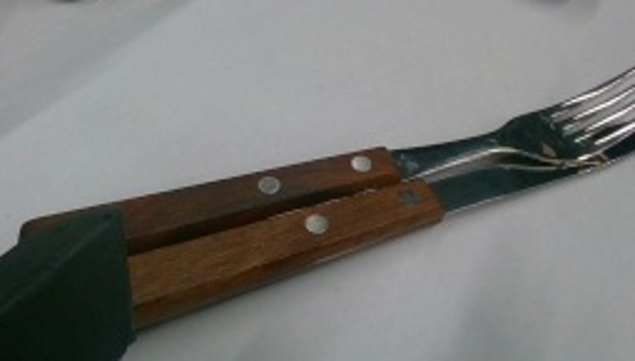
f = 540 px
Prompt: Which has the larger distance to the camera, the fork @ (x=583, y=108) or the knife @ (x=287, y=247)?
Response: The fork

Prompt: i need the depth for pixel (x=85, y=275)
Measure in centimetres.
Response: Approx. 7.3 cm

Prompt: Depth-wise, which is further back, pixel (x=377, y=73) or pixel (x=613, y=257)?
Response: Pixel (x=377, y=73)

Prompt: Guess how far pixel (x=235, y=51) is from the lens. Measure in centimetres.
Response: Approx. 19.5 cm

